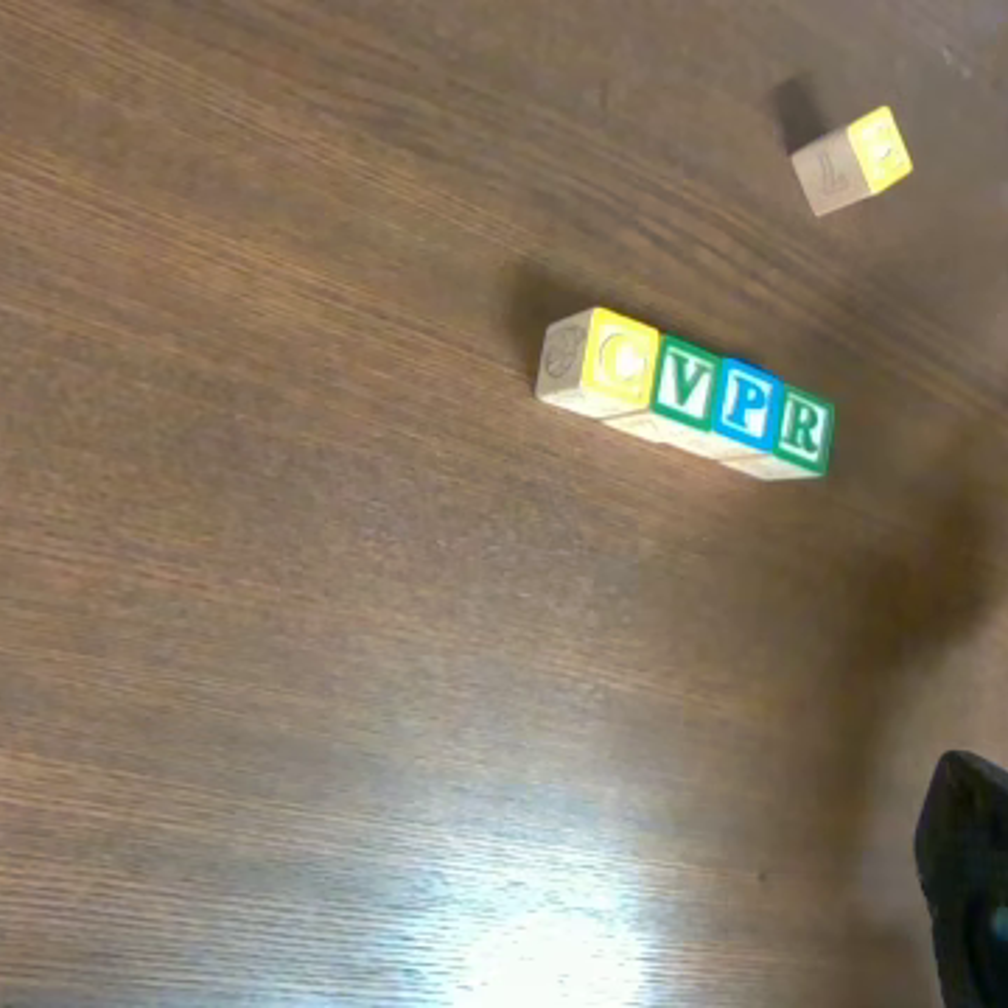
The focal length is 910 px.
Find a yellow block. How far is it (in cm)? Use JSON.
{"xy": [877, 144], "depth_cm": 38.5}
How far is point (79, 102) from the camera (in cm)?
27.4
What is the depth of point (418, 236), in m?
0.319
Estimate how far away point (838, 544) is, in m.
0.400
